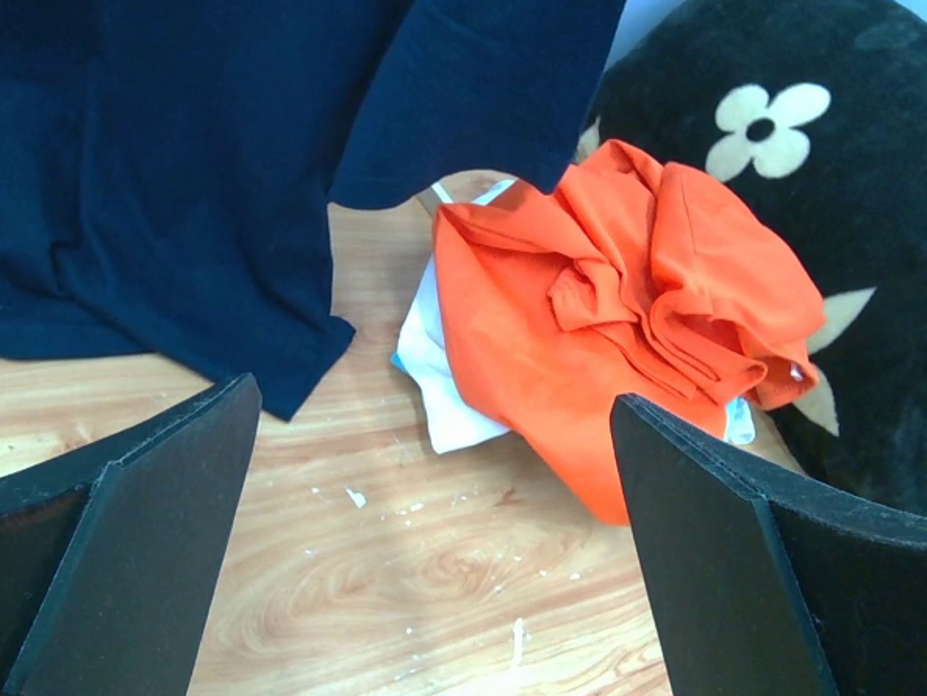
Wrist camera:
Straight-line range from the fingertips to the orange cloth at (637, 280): 31 cm.
